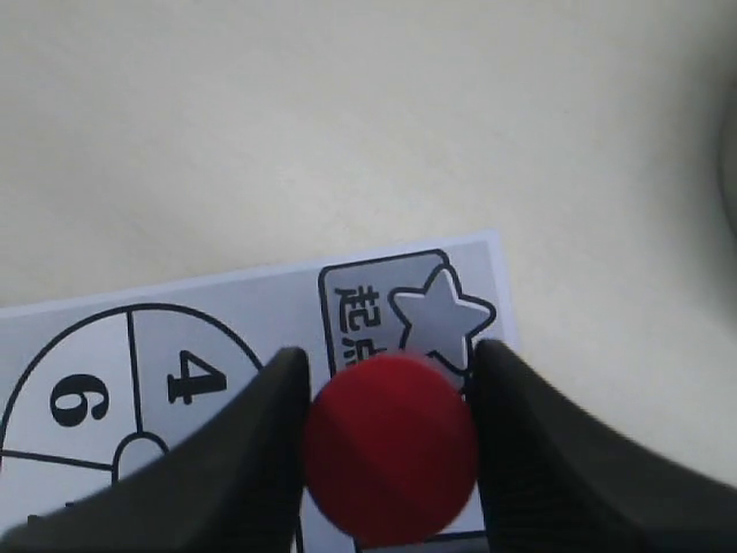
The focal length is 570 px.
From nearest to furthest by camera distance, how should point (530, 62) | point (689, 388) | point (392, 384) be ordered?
point (392, 384), point (689, 388), point (530, 62)

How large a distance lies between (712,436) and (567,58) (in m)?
0.142

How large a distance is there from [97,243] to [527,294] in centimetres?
16.8

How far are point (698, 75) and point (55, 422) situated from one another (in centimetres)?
27.2

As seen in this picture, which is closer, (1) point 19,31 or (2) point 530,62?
(2) point 530,62

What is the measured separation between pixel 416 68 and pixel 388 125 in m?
0.025

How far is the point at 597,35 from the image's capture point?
0.701 ft

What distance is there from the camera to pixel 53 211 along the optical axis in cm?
23.2

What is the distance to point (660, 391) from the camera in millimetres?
194

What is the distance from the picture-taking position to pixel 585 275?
0.203m

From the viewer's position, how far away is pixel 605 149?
0.681ft

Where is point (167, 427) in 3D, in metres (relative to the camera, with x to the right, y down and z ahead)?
(-0.075, 0.065, 0.214)

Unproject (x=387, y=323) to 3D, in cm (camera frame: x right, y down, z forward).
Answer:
(0.7, 2.5, 20.9)

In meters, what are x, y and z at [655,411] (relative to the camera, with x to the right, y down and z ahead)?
(0.097, 0.053, 0.194)

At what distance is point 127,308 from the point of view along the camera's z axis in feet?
0.730

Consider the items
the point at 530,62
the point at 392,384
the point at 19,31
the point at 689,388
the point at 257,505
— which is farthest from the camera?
the point at 19,31

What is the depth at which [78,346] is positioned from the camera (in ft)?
0.731

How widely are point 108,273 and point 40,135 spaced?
6.7 centimetres

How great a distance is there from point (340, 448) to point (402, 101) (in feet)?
0.489

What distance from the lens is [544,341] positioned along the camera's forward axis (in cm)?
20.1

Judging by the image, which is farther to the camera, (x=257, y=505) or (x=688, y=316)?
(x=688, y=316)

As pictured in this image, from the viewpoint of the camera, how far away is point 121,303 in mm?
223

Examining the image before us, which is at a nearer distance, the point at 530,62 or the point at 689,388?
the point at 689,388
